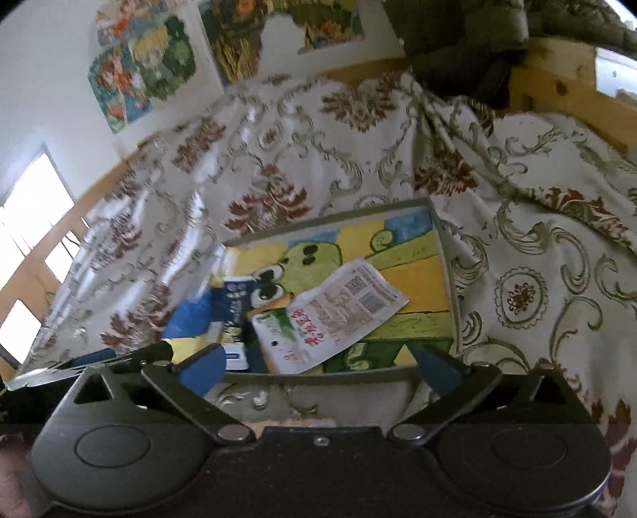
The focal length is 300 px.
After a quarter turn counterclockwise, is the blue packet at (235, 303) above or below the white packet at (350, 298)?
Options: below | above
below
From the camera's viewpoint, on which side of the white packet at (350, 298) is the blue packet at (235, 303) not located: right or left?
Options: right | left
right
